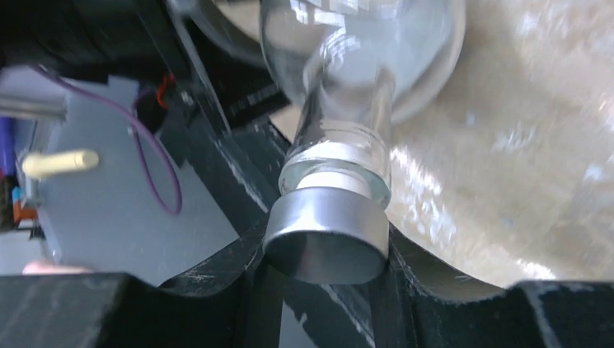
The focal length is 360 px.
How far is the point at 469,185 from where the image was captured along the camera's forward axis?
0.763 ft

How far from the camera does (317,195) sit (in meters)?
0.095

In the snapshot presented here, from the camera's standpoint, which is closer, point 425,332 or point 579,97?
point 425,332

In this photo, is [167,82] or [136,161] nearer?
[167,82]

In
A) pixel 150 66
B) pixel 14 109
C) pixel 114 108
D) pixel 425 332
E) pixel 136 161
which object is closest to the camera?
pixel 425 332

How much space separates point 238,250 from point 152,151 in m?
0.433

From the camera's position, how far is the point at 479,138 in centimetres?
22.8

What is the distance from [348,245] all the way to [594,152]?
180 mm

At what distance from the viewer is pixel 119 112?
21.58 inches

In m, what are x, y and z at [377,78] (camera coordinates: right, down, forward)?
(0.025, -0.034, 0.127)

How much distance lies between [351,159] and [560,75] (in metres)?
0.172

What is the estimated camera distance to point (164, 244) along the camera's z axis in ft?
1.524

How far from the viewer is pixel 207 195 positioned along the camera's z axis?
40.7 centimetres

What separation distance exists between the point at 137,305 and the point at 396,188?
0.244 meters

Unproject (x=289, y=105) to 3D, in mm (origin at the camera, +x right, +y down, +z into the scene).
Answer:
(-11, -44, 229)

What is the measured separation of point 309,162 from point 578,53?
18.8 centimetres

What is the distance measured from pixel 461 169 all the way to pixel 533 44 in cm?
8.8

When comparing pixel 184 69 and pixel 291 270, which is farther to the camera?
pixel 184 69

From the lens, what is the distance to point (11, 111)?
2.129 feet

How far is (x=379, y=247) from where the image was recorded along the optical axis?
94mm

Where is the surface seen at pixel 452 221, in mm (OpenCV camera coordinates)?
(100, 33, 240)

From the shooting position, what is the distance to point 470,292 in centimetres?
6.2

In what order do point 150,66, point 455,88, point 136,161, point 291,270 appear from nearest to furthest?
point 291,270 → point 455,88 → point 150,66 → point 136,161
